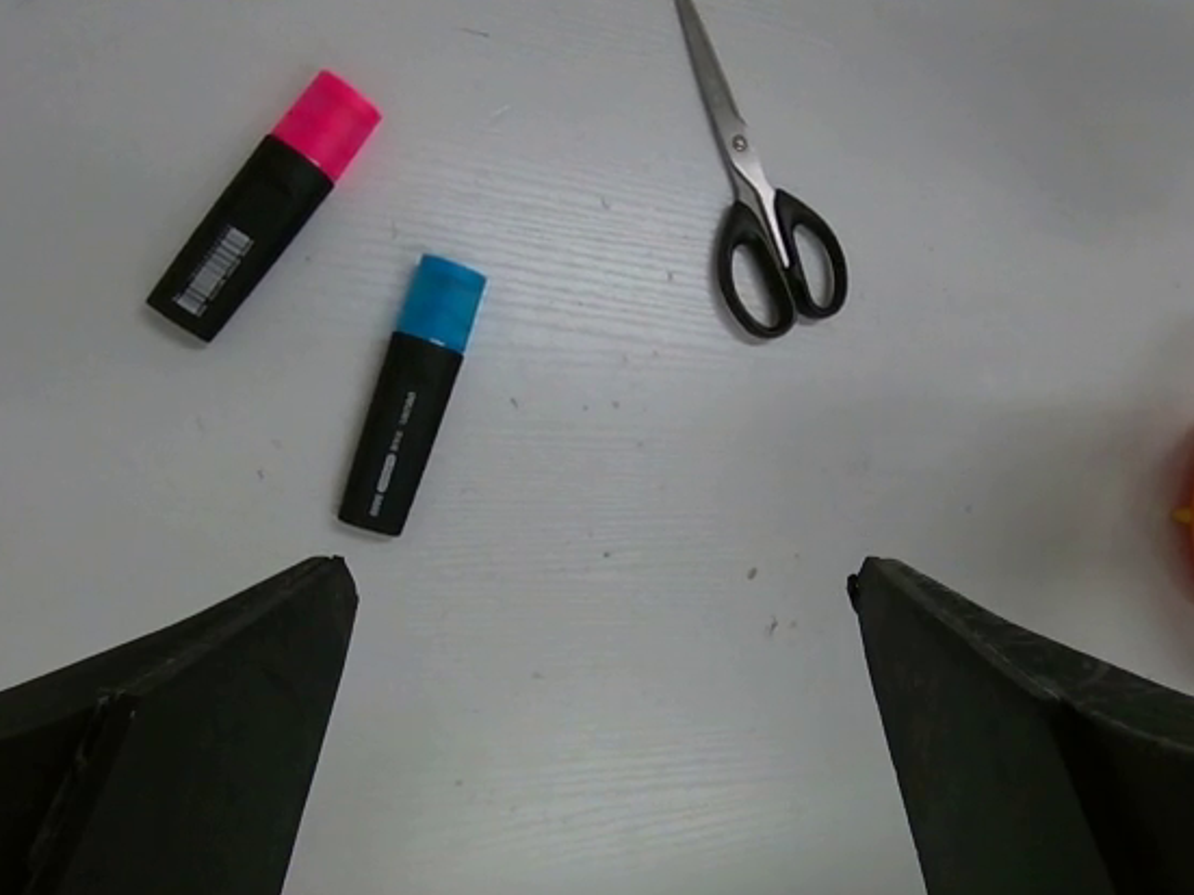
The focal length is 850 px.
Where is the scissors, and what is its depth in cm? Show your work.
Location: (763, 222)
Opposite edges: (678, 13), (799, 317)
Span in the image = sqrt((799 - 678)^2 + (317 - 13)^2) = 327 px
True span: about 14.2 cm
Depth = focal length * true span / span in the image = 850 * 14.2 / 327 = 36.9 cm
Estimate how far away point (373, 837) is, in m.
0.318
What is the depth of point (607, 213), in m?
0.355
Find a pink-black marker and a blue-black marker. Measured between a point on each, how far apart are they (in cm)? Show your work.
Pink-black marker: pixel (287, 178), depth: about 29.3 cm
Blue-black marker: pixel (421, 367), depth: about 31.0 cm
Offset in the image plane: about 7.6 cm
Depth offset = 31.0 - 29.3 = 1.7 cm
Distance = sqrt(offset in the image plane^2 + depth offset^2) = sqrt(7.6^2 + 1.7^2) = 7.8 cm
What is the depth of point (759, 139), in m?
0.383
